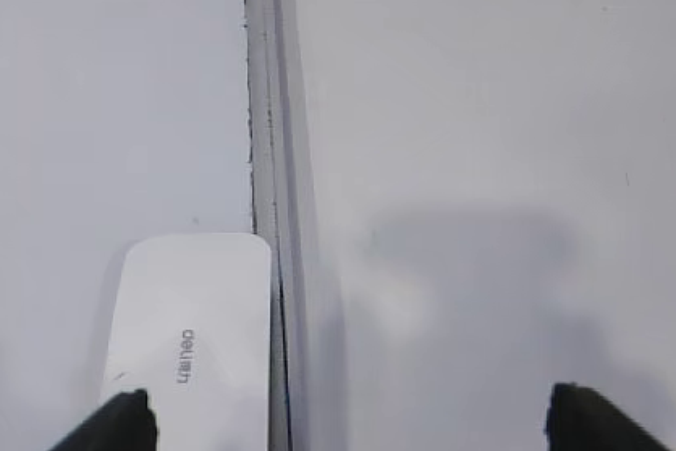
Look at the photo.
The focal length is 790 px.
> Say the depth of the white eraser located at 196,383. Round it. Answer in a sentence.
The white eraser located at 196,383 appears at a camera distance of 11in.
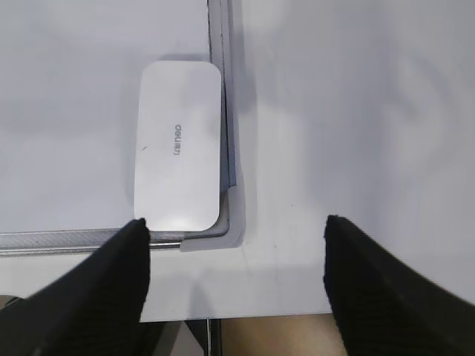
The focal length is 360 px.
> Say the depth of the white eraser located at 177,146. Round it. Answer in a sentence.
The white eraser located at 177,146 appears at a camera distance of 10in.
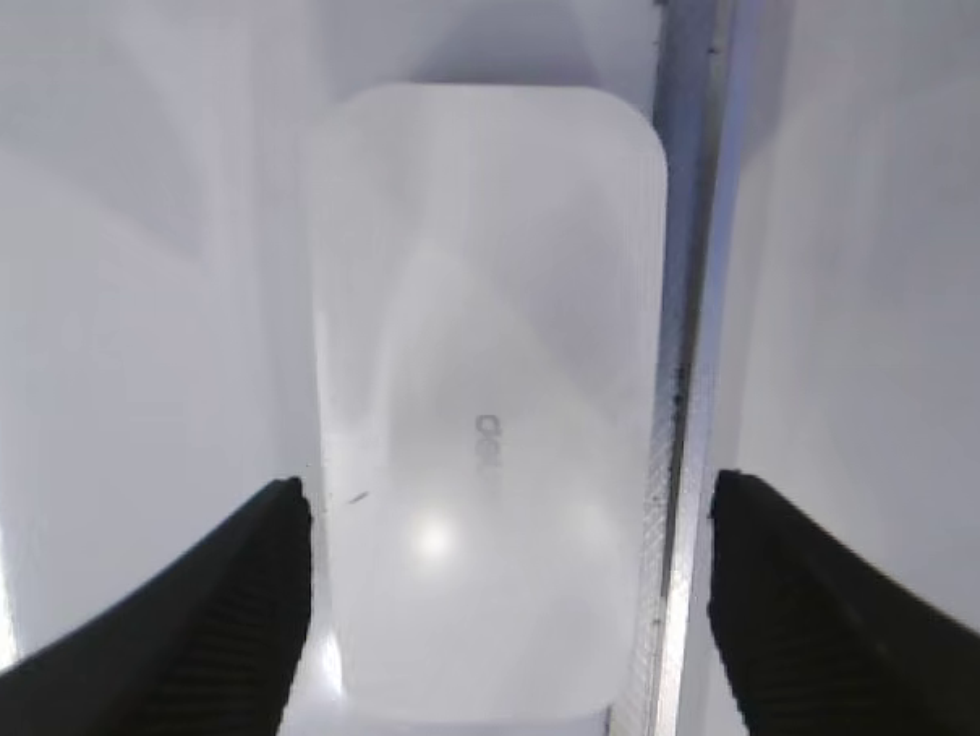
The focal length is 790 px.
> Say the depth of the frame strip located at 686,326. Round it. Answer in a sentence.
The frame strip located at 686,326 appears at a camera distance of 7in.
